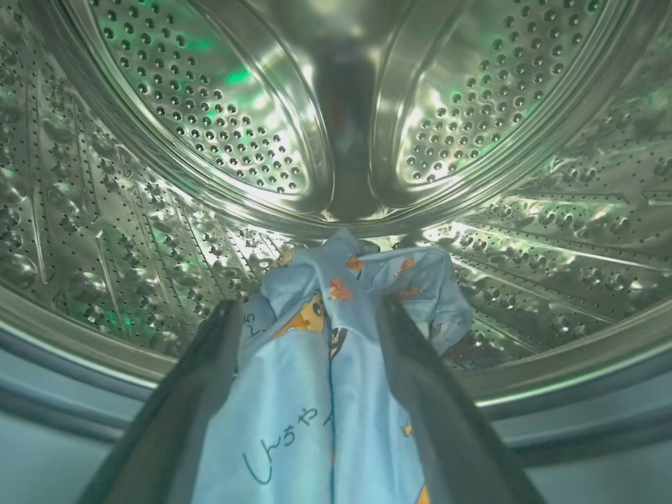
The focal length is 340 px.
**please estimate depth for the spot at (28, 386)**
Roughly 5.7 inches

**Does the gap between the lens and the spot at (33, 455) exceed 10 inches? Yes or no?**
No

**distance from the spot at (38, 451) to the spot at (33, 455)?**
Roughly 0.1 inches

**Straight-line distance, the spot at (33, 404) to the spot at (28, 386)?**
Roughly 0.3 inches

